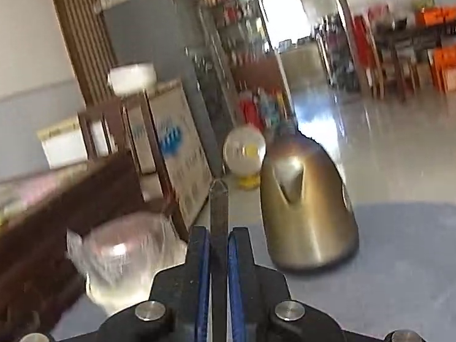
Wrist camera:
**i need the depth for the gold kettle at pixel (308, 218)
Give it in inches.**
21.6 inches.

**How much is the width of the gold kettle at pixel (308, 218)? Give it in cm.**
13.7 centimeters.

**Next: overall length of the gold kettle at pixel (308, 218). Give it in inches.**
8.6 inches.

